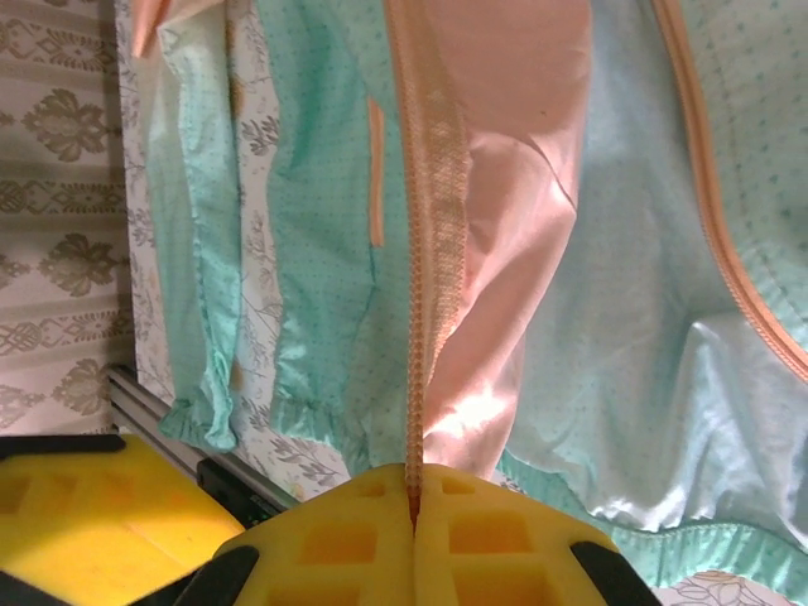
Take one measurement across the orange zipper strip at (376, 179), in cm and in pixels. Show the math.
Physical size ~ 6.9 cm
Opposite edges: (376, 102), (377, 246)
Size in pixels = sqrt((377 - 376)**2 + (246 - 102)**2) = 144 px
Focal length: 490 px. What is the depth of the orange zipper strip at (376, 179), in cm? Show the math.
Distance = focal length * physical size / size in pixels = 490 * 6.9 / 144 = 23.5 cm
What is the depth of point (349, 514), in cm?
7.2
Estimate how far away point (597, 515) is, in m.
0.190
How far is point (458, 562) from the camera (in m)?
0.060
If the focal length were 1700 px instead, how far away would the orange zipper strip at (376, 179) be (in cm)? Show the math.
Distance = focal length * physical size / size in pixels = 1700 * 6.9 / 144 = 81.5 cm
